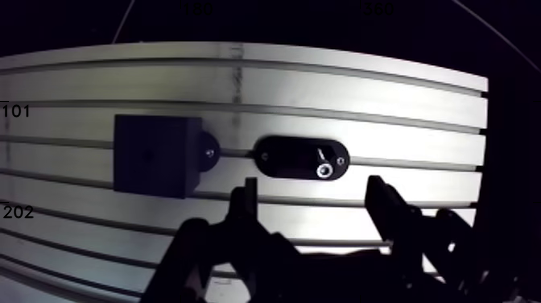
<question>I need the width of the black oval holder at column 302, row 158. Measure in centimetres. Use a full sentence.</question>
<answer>Measured across, the black oval holder at column 302, row 158 comes to 4.5 centimetres.</answer>
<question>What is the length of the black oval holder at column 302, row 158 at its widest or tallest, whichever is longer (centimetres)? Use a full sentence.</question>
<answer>Physically, the black oval holder at column 302, row 158 is about 10.7 centimetres in length.</answer>
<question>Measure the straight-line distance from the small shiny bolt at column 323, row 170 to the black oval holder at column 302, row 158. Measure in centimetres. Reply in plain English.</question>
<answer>Straight-line distance, the small shiny bolt at column 323, row 170 to the black oval holder at column 302, row 158: 3.5 centimetres.</answer>
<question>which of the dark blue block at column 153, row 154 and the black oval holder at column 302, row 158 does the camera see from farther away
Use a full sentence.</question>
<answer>For the dark blue block at column 153, row 154 versus the black oval holder at column 302, row 158, the deeper object is the black oval holder.</answer>
